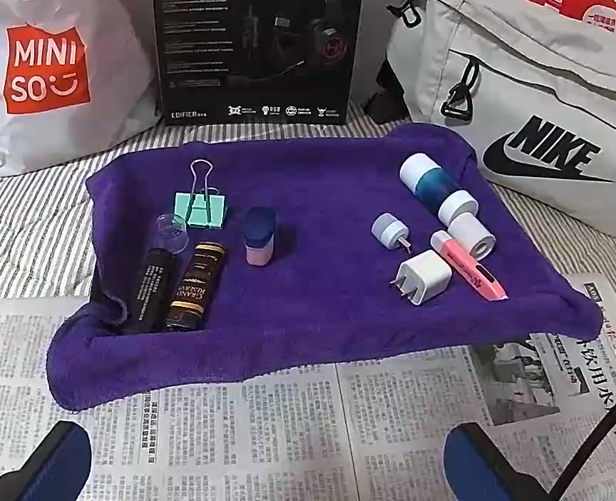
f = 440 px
What's the distance to the point at column 125, row 361 from the camera position? Give it in cm. Leave out the unit.

23.0

Do you think the point at column 571, row 68 or the point at column 58, row 474 is closer to the camera?

point at column 58, row 474

Which is at a greater distance from the camera, the point at column 276, row 452 or the point at column 388, row 225?

point at column 388, row 225

Determine the distance from the point at column 571, row 68 to the point at column 522, row 370. Give it in cm. Leave out the unit.

30.8

depth check: the point at column 66, row 355 vs the point at column 522, row 370, which is farther

point at column 522, row 370

